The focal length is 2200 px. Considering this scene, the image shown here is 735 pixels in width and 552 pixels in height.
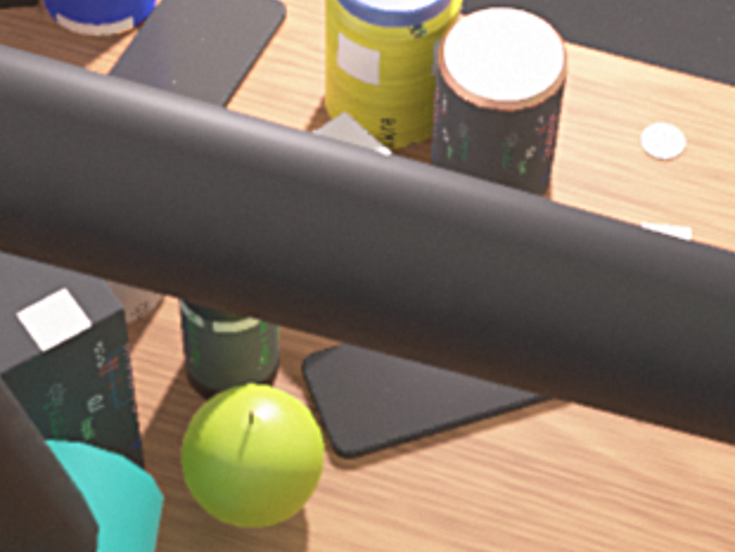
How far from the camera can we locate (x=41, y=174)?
2.466 ft

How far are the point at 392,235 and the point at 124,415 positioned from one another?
1.368 feet

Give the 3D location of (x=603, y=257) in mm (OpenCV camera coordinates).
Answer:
(85, -7, 790)

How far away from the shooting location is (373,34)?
125.9 cm

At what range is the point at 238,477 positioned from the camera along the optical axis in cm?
114.3

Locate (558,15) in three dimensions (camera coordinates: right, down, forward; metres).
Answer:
(0.220, -0.300, 2.538)

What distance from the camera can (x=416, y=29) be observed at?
4.132 feet

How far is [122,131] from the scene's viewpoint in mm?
759

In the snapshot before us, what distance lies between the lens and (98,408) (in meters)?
1.135

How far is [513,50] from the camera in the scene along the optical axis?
1.249 meters

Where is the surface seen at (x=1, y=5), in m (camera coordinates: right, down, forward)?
(-0.233, -0.172, 1.401)

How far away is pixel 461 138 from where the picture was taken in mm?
1264

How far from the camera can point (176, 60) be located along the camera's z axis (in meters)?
1.374
